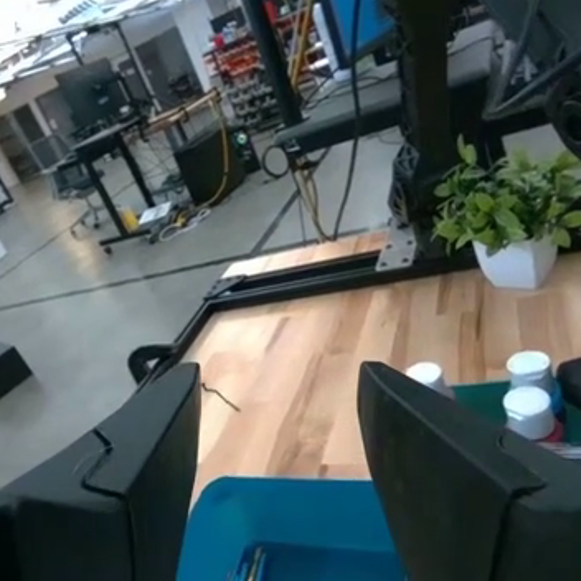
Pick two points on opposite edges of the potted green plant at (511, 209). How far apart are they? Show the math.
Actual size ≈ 15.6 cm
Edges: (502, 287), (519, 152)
Size in pixels = √((519 - 502)² + (287 - 152)²) = 136 px
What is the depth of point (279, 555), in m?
0.433
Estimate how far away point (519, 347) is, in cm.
53.2
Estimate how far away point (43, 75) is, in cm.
569.4
